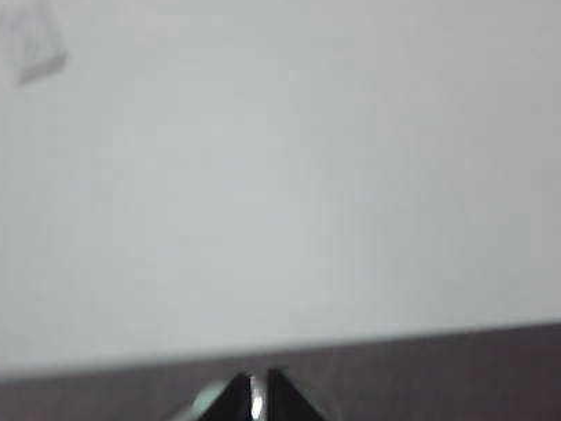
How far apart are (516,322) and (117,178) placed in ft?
1.804

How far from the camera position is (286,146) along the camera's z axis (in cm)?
77.1

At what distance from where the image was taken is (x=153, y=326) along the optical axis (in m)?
0.920

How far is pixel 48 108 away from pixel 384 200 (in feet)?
1.539

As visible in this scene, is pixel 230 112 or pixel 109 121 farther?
pixel 109 121

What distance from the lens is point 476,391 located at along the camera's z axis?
652mm

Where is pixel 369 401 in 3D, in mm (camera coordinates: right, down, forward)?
(99, 213, 686)

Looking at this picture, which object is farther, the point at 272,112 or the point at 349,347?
the point at 349,347

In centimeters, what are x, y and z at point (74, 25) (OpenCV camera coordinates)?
(-26.3, -23.6, 80.0)

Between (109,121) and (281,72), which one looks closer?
(281,72)

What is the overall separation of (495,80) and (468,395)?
0.335 meters

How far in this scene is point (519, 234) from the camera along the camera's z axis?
727 mm

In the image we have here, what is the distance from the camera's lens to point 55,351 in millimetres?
987

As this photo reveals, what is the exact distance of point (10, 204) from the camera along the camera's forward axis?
92.0 cm

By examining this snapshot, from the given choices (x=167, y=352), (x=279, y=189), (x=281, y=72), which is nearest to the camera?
(x=281, y=72)

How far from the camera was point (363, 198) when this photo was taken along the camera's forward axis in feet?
2.512

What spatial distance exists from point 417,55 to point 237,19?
0.694 feet

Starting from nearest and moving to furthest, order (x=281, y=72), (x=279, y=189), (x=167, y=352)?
(x=281, y=72), (x=279, y=189), (x=167, y=352)

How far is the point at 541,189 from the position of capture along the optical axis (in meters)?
0.704

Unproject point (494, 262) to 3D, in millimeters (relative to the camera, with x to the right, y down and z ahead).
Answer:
(253, 62, 745)

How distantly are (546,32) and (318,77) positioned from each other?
24.0cm

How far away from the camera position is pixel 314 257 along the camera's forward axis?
2.659 feet

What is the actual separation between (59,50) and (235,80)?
0.246 meters
